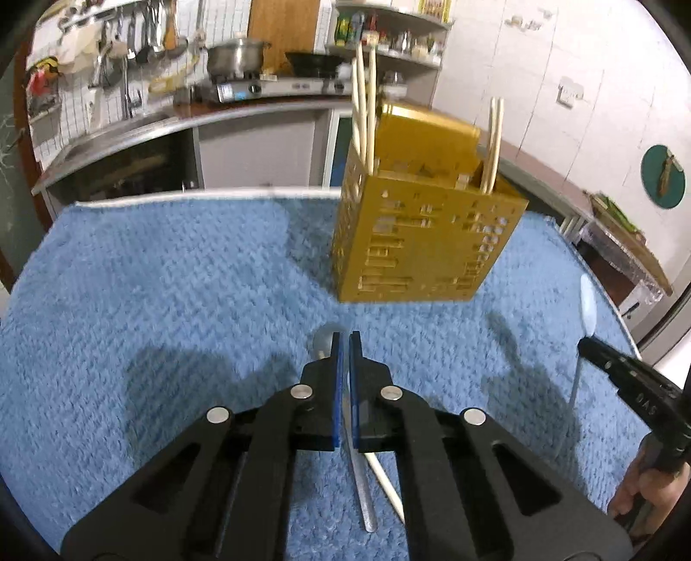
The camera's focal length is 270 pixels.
- How far does the spot at column 193, row 222 lie from the point of view of this shot?
a: 507 millimetres b: 288 millimetres c: 164 millimetres d: 892 millimetres
- b
- How far does the spot at column 484, row 163 lie from the point of view of this shot?
a: 481 millimetres b: 224 millimetres
- b
- How far does the spot at column 366, row 136 lie from the point of view of this shot?
a: 91 millimetres b: 198 millimetres
- b
- How far does the spot at column 490, row 349 lie from the point of view of this shot?
a: 226 millimetres b: 108 millimetres
- a
